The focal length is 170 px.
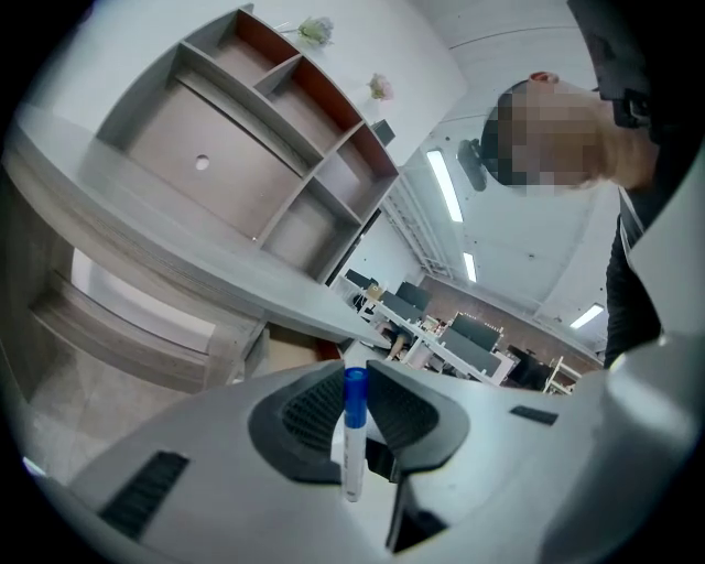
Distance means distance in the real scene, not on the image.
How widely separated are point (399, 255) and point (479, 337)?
3554 millimetres

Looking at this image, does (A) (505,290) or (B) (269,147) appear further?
(A) (505,290)

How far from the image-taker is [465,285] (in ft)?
15.788

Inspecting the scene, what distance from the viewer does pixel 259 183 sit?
1.552 feet

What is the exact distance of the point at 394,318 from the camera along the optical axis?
8.454ft

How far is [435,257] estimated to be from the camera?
4676mm

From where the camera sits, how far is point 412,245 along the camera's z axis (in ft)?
15.411

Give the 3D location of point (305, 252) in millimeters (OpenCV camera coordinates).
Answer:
(-197, -120, 652)

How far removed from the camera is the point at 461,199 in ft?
7.500

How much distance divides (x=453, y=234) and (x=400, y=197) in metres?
1.403

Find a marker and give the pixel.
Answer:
(353, 435)

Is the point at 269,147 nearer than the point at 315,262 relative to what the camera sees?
Yes

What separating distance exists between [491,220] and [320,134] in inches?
116.38

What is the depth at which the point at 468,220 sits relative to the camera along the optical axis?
2.583 metres

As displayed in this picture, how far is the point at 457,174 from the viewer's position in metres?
1.892

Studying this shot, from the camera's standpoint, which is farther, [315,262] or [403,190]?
[403,190]

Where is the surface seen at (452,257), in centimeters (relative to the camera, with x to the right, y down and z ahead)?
(266.9, -68.4, 411.9)

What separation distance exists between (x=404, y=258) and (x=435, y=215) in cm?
215.4
